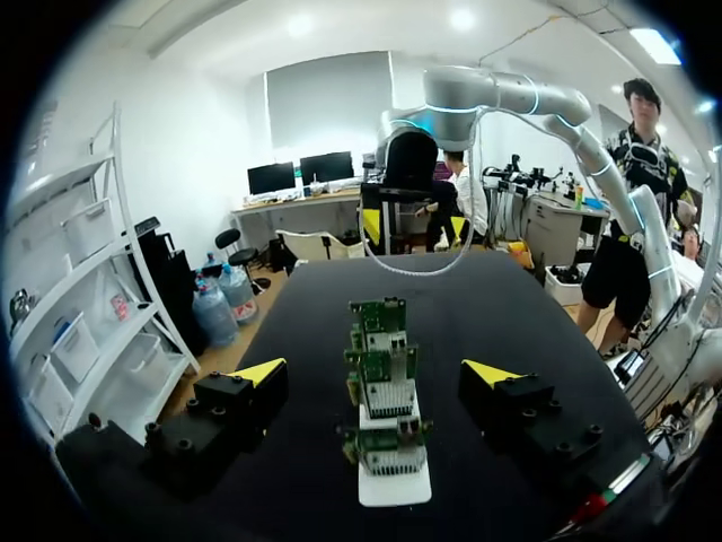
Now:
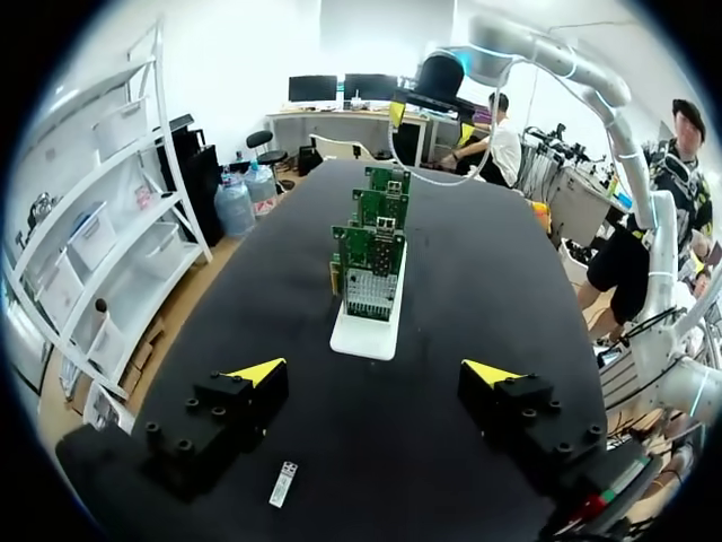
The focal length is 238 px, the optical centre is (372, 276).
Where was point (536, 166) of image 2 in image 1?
[502, 205]
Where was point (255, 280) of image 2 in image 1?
hidden
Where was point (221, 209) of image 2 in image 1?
[201, 317]
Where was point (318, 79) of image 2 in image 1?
[275, 168]
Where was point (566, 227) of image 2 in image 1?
[547, 255]
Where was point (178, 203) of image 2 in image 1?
[156, 314]
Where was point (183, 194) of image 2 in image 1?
[159, 305]
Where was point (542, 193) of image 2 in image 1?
[514, 230]
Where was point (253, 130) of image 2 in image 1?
[220, 229]
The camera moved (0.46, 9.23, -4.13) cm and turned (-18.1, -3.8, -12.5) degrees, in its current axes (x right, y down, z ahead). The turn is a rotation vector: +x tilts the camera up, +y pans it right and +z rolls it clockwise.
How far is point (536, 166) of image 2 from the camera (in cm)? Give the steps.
Same point in image 1: (502, 205)
Lens distortion: too large to triangulate
Depth ≈ 187.2 cm
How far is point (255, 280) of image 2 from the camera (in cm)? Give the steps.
Same point in image 1: hidden, so can't triangulate
Depth ≈ 34.6 cm
